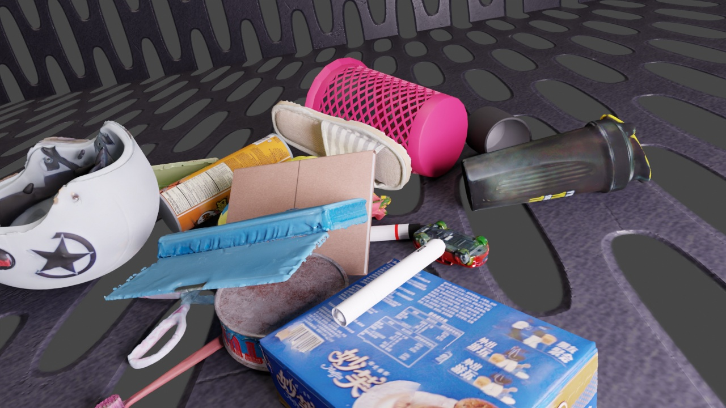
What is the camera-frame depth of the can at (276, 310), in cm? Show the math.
Edge pixels: (327, 257), (232, 357)
Real size parallel to the image plane ≈ 13.6 cm
Size in the image = √((327 − 232)² + (357 − 257)²) = 138 px
Focal length ≈ 520 px
Depth = focal length × real size ÷ size in the image = 520 × 13.6 ÷ 138 = 51.2 cm
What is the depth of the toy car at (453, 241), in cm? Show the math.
Edge pixels: (413, 233), (486, 260)
Real size parallel to the image plane ≈ 8.9 cm
Size in the image = √((486 − 413)² + (260 − 233)²) = 78 px
Depth = focal length × real size ÷ size in the image = 520 × 8.9 ÷ 78 = 59.3 cm
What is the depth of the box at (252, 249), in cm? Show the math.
Edge pixels: (105, 298), (365, 201)
Real size parallel to the image plane ≈ 28.4 cm
Size in the image = √((365 − 105)² + (298 − 201)²) = 278 px
Depth = focal length × real size ÷ size in the image = 520 × 28.4 ÷ 278 = 53.1 cm
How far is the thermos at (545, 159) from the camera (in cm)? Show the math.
Edge pixels: (467, 198), (639, 144)
Real size parallel to the image plane ≈ 23.5 cm
Size in the image = √((639 − 467)² + (198 − 144)²) = 180 px
Depth = focal length × real size ÷ size in the image = 520 × 23.5 ÷ 180 = 67.9 cm
